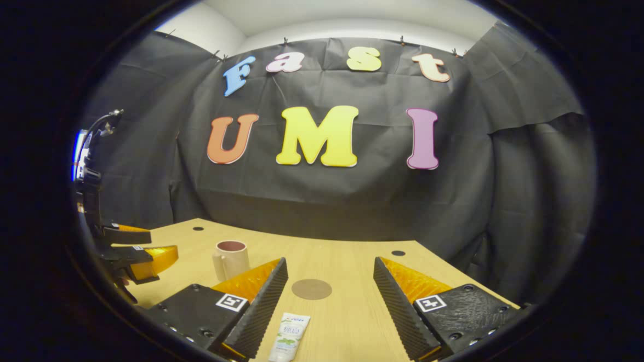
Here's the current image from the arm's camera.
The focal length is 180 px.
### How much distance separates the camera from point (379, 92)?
It's about 709 mm away.

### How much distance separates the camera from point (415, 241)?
It's about 655 mm away.

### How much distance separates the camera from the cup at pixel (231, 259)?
It's about 318 mm away.

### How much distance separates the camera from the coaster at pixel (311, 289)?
It's about 348 mm away.

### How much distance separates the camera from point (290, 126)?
It's about 773 mm away.

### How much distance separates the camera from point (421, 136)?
It's about 614 mm away.

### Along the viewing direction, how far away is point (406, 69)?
682 mm.

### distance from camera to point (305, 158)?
755 mm, roughly.

